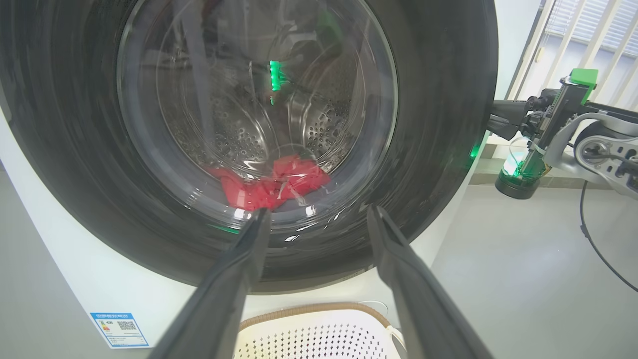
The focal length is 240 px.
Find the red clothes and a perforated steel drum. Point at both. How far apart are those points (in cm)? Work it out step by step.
Red clothes: pixel (271, 187), depth ≈ 38.6 cm
Perforated steel drum: pixel (239, 140), depth ≈ 36.6 cm
Offset across the image ≈ 8.3 cm
Depth offset = 38.6 - 36.6 = 2.0 cm
Distance = √(offset across the image² + depth offset²) = √(8.3² + 2.0²) = 8.5 cm
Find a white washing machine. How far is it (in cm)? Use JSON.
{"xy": [74, 279], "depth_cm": 33.9}
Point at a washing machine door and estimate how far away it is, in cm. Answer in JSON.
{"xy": [65, 149], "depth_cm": 22.7}
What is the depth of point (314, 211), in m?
0.357
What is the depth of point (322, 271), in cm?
34.4
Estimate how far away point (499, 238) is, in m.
0.928
